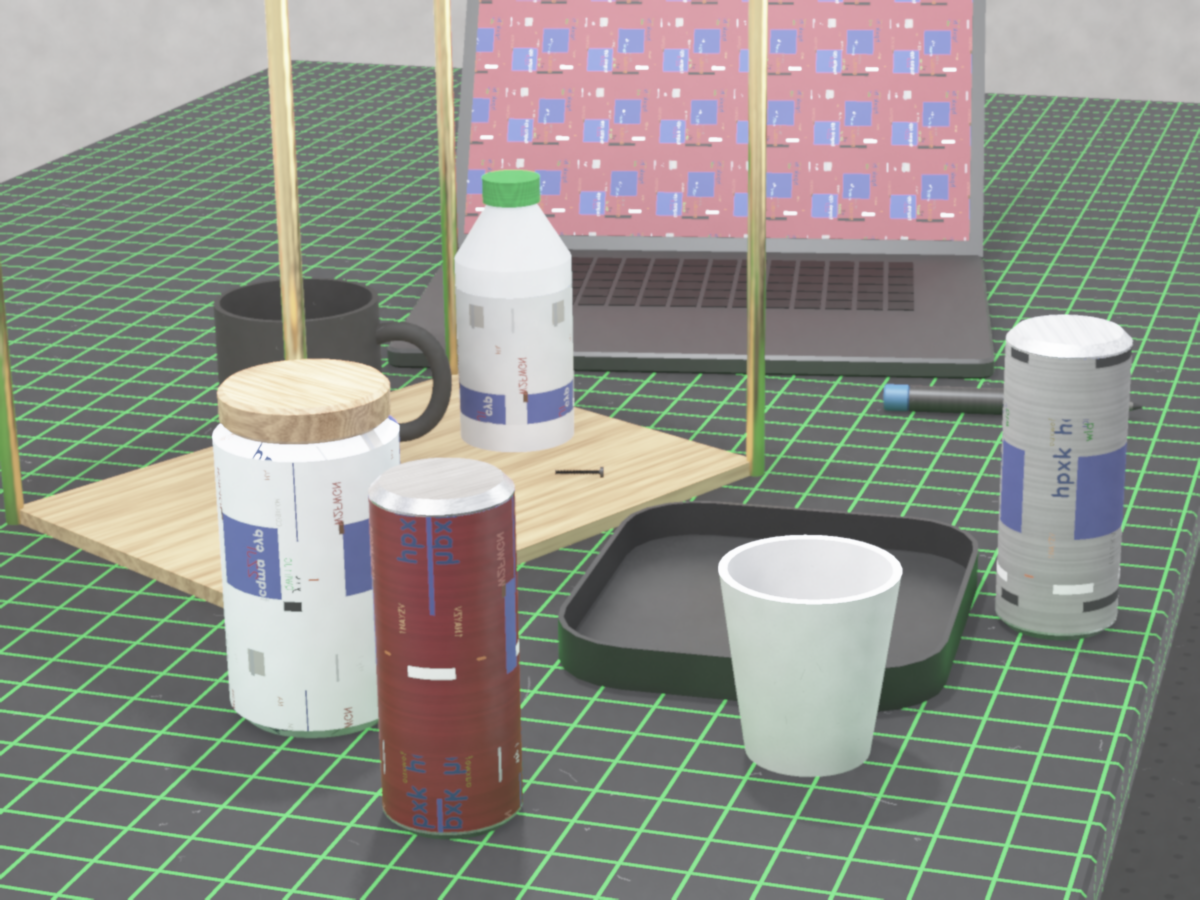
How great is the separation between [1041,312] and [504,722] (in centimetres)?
75.0

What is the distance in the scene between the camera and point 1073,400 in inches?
42.34

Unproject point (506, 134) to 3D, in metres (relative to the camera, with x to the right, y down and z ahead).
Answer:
(-0.063, -0.214, 1.739)

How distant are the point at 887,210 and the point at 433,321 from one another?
33.4 cm

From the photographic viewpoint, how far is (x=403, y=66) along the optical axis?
240.8cm

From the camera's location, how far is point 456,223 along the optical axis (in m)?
1.441

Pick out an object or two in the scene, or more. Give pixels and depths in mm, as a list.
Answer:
- jar [301,541]: 999 mm
- laptop [677,179]: 1718 mm

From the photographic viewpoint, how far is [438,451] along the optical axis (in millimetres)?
1341

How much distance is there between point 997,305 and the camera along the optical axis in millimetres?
1614

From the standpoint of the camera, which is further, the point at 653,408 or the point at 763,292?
the point at 653,408

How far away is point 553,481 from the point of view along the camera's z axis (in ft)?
4.250

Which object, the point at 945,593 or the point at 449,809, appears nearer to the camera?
the point at 449,809

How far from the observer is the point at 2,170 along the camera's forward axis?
12.676ft

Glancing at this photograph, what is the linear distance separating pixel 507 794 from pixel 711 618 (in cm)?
21.0

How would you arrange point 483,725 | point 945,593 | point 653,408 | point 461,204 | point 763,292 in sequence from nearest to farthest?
1. point 483,725
2. point 945,593
3. point 763,292
4. point 653,408
5. point 461,204

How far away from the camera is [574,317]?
61.38 inches

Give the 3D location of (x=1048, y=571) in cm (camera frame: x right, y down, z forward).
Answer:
(19.3, 5.2, 110.2)

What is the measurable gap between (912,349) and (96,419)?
466 mm
